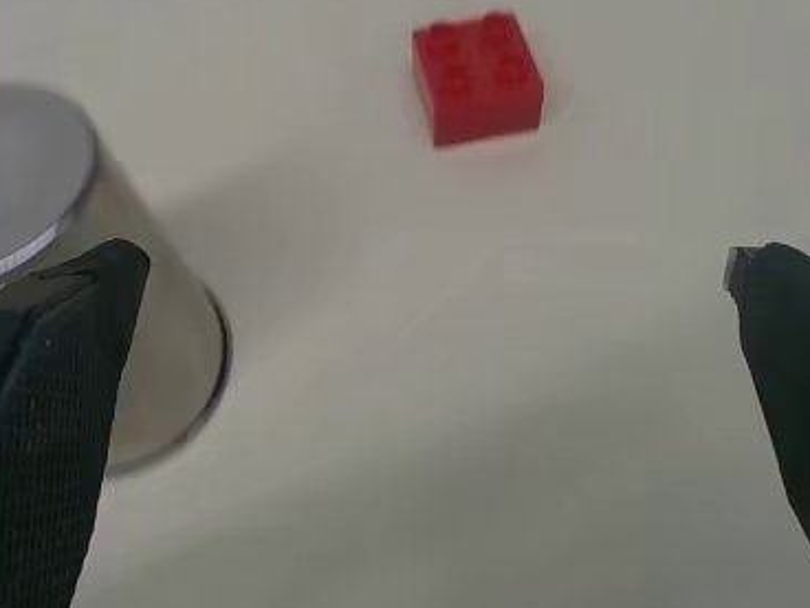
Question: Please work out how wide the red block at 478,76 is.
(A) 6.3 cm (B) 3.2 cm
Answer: B

